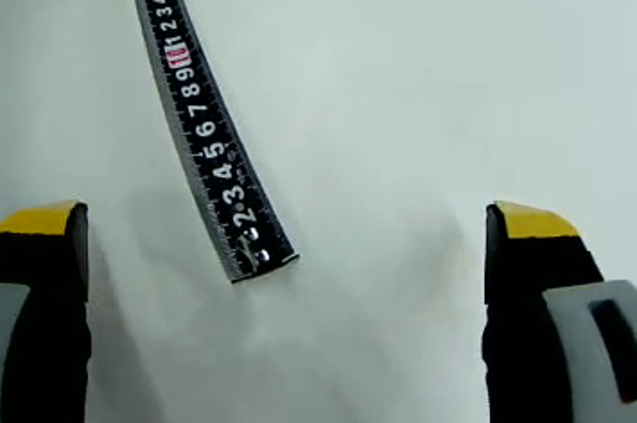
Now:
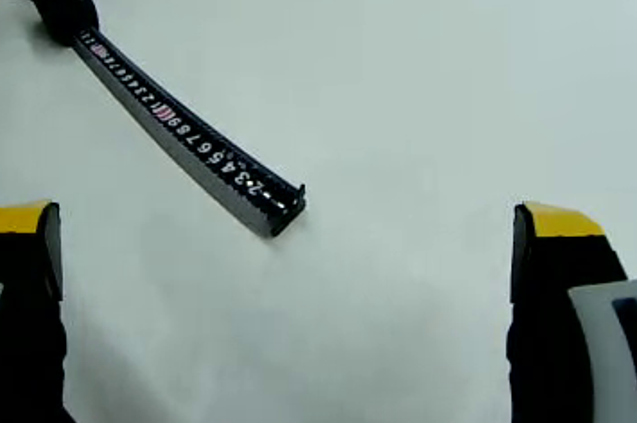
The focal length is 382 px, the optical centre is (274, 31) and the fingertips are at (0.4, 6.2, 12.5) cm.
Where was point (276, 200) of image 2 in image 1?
[260, 245]
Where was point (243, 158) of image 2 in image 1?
[244, 166]
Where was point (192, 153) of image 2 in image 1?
[186, 134]
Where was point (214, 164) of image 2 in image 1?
[208, 159]
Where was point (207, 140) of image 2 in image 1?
[212, 119]
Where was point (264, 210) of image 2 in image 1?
[239, 257]
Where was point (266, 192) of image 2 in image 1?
[253, 229]
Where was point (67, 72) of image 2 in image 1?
out of view
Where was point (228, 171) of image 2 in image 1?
[221, 176]
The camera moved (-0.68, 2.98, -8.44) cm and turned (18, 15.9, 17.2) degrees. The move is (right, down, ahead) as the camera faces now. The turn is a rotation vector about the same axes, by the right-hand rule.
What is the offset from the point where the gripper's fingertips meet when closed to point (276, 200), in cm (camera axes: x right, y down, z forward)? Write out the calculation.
Match in image 1: (260, 245)
Lens distortion: large, but it mostly cancels out here
Without the rotation = (260, 245) rotated by (-18, -15.9, -17.2) degrees = (240, 464)
Shift in y = 464 - 200 = 264 px
Pixels from centre = 464 - 31 = 433 px
Depth = (focal length * move down - pixels from centre * move ahead) / shift = (382 * 2.98 - 433 * (-8.44)) / 264 = (1138.36 - (-3654.52)) / 264 = 4792.88 / 264 = 18.2 cm
Right of the camera: about 0.1 cm
Down from the camera: about 8.6 cm
Offset = (right, down, depth) - fingertips = (0.1, 8.6, 18.2) - (0.4, 6.2, 12.5) = (-0.3, 2.4, 5.7) cm
Between the fingers? no
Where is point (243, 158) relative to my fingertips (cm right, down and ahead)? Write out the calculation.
Match in image 1: (244, 166)
Lens distortion: small
Without the rotation = (244, 166) rotated by (-18, -15.9, -17.2) degrees = (190, 357)
Shift in y = 357 - 158 = 199 px
Pixels from centre = 357 - 31 = 326 px
Depth = (focal length * move down - pixels from centre * move ahead) / shift = (382 * 2.98 - 326 * (-8.44)) / 199 = (1138.36 - (-2751.44)) / 199 = 3889.8 / 199 = 19.5 cm
Right of the camera: about -1.7 cm
Down from the camera: about 6.8 cm
Offset = (right, down, depth) - fingertips = (-1.7, 6.8, 19.5) - (0.4, 6.2, 12.5) = (-2.1, 0.6, 7.0) cm
Between the fingers? no
